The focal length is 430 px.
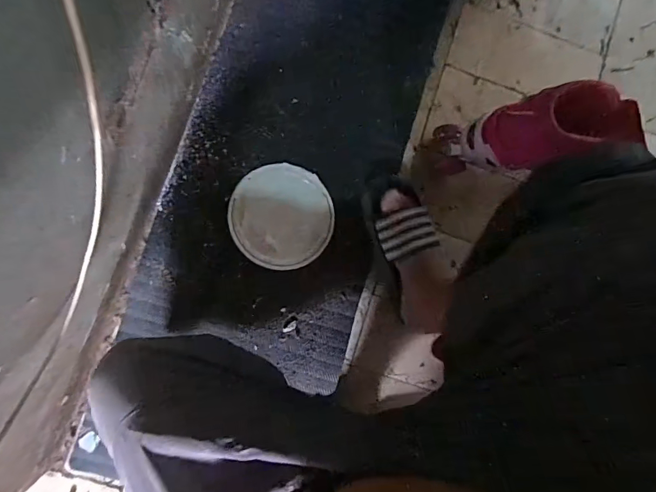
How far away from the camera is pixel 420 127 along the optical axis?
0.800m

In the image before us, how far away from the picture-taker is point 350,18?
0.781m

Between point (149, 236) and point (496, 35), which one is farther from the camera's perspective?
point (496, 35)

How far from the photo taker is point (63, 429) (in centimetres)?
65.0

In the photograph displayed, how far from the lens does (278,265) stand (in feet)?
2.393

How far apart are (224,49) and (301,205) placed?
0.314m

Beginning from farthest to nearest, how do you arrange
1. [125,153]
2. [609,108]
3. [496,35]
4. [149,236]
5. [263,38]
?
[496,35]
[263,38]
[149,236]
[609,108]
[125,153]

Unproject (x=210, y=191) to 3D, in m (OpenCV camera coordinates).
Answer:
(-0.203, -0.092, 0.715)

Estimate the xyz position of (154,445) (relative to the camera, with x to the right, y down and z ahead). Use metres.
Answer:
(-0.188, 0.216, 0.447)

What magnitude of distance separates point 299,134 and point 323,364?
0.403 m

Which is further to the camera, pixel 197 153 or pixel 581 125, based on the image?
pixel 197 153

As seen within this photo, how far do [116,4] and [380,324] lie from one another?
585 millimetres

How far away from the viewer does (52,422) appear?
58.6cm

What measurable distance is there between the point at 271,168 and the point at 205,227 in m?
0.152

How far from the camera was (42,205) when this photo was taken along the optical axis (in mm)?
357

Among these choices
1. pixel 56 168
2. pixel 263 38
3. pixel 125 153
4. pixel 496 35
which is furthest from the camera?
pixel 496 35

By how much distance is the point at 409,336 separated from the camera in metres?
0.727

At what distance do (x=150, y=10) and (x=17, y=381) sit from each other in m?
0.416

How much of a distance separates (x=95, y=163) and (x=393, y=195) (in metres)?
0.427

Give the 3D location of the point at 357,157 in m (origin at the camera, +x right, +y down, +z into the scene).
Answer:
(0.050, -0.159, 0.775)

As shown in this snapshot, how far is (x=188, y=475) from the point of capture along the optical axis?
42.6 centimetres

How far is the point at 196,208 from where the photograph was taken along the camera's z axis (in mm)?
709

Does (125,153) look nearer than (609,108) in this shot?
Yes
